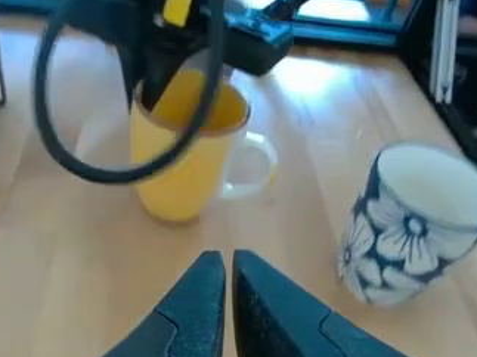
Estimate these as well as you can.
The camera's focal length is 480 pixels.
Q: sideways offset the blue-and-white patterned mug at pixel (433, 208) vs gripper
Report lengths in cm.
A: 15.8 centimeters to the right.
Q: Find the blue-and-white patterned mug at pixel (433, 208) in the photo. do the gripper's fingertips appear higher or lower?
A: Lower.
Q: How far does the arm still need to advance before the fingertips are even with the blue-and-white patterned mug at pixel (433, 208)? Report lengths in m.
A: Approximately 0.197 meters.
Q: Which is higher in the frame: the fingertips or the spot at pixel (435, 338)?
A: The fingertips.
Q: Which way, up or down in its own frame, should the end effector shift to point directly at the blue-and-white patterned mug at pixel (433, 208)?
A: Down.
